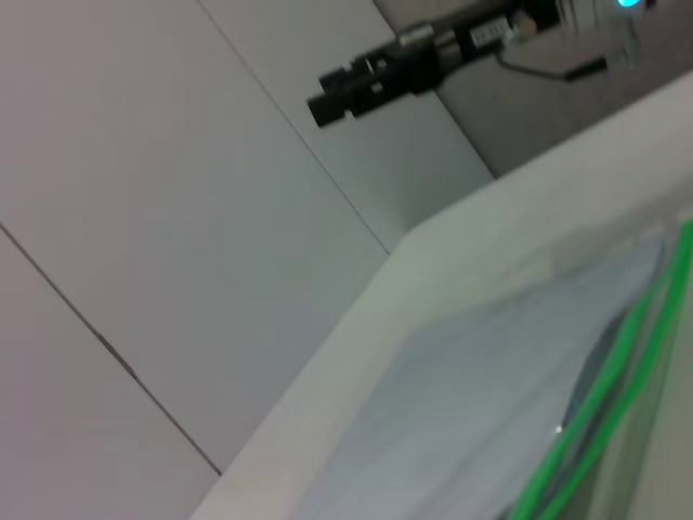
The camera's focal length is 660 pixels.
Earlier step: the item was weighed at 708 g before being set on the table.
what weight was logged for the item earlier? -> The item was logged at 708 g.
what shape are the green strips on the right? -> They are long, thin and slightly curved.
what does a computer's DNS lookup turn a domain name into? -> An IP address
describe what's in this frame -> A tilted, slightly blurry view of a white tabletop with a green-edged clear pouch on it, pale panels behind and a black jointed device at the top.
The spot at pixel (276, 343) further away than the spot at (605, 402)? (Y/N) -> Y
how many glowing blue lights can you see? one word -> One
